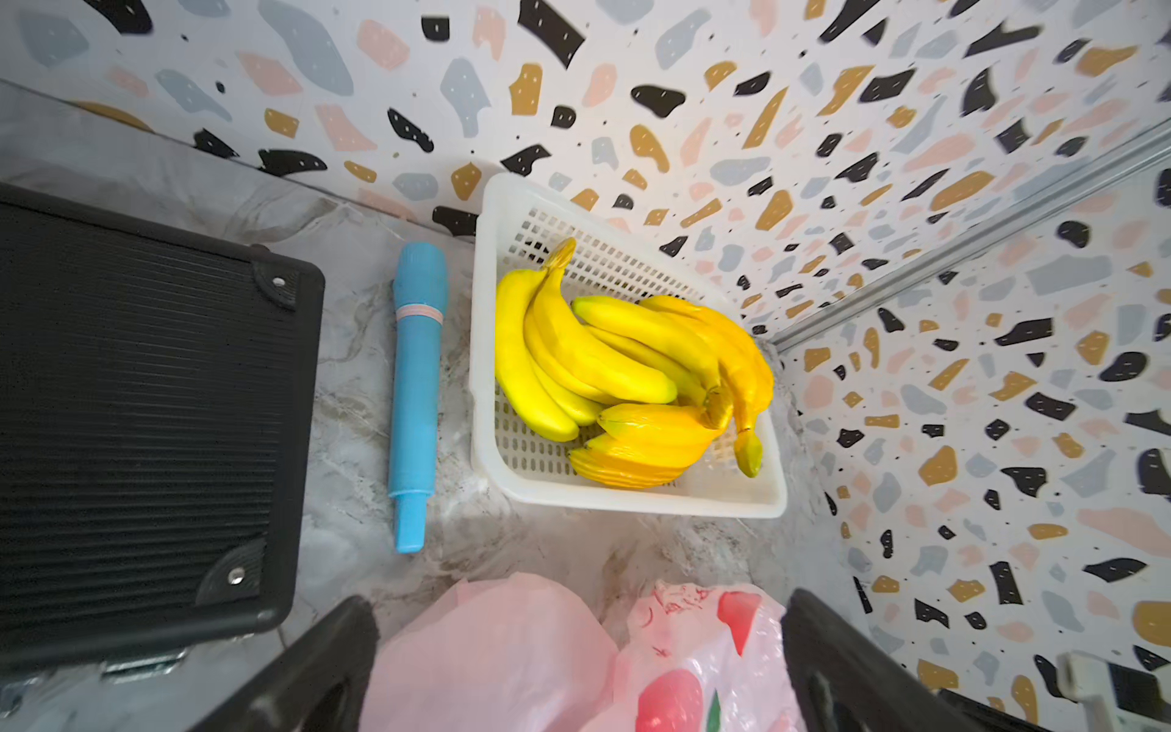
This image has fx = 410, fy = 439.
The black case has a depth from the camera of 196mm.
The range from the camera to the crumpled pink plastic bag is 249mm.
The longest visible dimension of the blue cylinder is 228mm.
